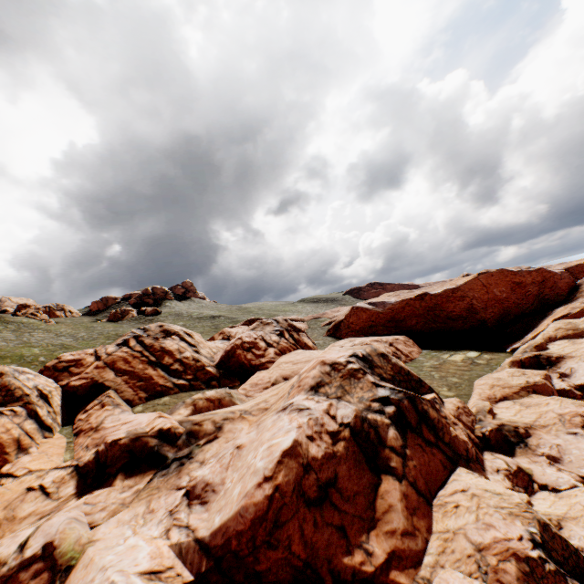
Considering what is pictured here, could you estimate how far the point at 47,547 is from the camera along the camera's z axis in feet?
36.9

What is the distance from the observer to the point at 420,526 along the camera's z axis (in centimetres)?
1012

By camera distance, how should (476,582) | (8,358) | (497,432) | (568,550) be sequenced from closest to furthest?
(476,582) → (568,550) → (497,432) → (8,358)

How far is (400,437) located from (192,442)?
1172cm

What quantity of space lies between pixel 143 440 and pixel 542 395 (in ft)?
87.9

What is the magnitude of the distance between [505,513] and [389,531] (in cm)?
377

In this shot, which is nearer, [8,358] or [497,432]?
[497,432]

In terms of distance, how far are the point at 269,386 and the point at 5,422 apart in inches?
749

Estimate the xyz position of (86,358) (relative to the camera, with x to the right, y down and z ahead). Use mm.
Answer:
(-21295, 6846, 30219)

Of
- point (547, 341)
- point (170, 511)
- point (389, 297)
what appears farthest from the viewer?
point (389, 297)

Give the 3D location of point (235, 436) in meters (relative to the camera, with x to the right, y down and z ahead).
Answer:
(-3.17, 8.18, 16.52)

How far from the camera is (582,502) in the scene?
11.8m

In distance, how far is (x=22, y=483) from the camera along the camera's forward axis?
16.3 meters

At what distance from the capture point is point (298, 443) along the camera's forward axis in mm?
10859

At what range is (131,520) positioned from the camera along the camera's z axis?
41.6 feet

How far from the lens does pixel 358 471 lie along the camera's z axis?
11.3 metres

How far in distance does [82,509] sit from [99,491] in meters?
1.39

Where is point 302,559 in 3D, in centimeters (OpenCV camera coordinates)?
(32, 822, 896)

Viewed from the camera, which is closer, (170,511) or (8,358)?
(170,511)

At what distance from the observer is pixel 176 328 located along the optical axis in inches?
1469

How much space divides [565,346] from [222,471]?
31.0 m

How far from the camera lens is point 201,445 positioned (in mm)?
16750
